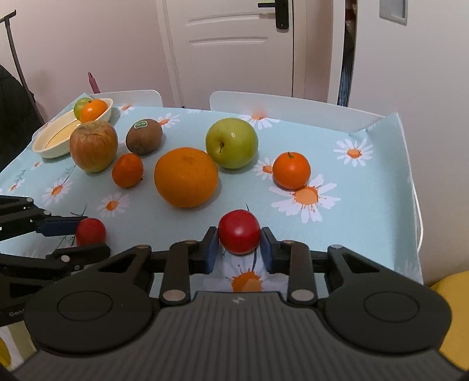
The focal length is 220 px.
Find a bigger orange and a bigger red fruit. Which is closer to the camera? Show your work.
Bigger orange: at (186, 173), depth: about 17.7 cm
Bigger red fruit: at (238, 228), depth: about 13.3 cm
Depths: 13.3 < 17.7
Answer: bigger red fruit
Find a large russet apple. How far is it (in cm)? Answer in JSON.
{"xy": [93, 140], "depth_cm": 22.2}
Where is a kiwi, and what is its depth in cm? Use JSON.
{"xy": [145, 134], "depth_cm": 25.5}
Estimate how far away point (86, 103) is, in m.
0.363
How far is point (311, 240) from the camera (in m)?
0.167
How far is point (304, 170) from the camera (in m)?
0.197
